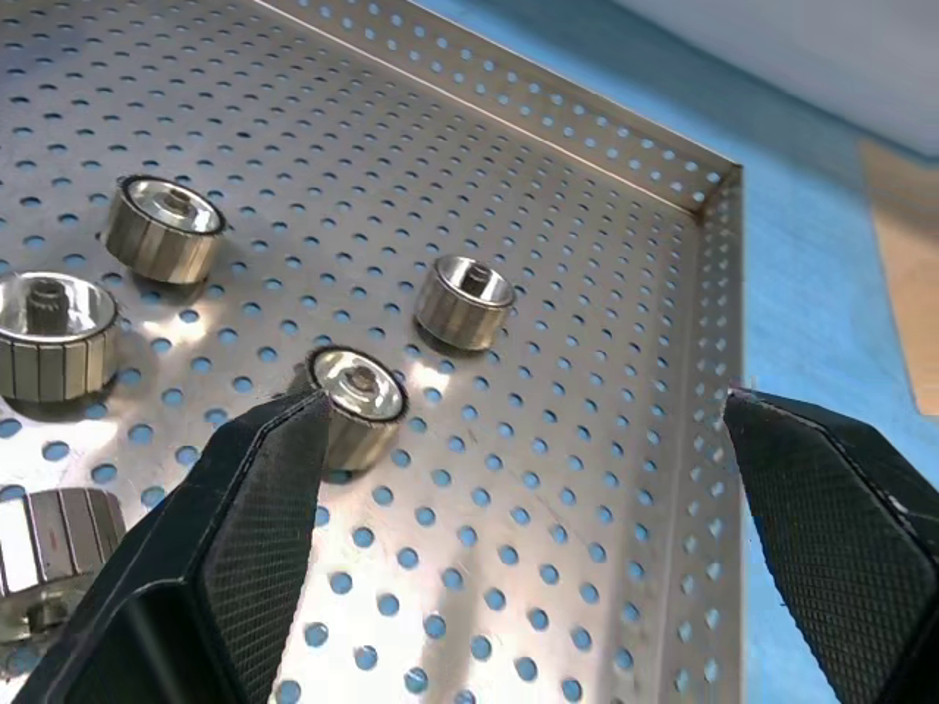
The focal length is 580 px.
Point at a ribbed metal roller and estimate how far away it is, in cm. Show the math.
Position in the image: (60, 333)
Endpoints: (60, 273), (60, 401)
Span in pixels = 401 - 273 = 128 px
Actual span ≈ 3.7 cm
Distance from the camera = focal length × actual span / span in pixels = 580 × 3.7 / 128 = 16.8 cm
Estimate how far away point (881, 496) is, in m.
0.065
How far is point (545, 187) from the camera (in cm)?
31.5
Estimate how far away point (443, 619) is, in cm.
16.5
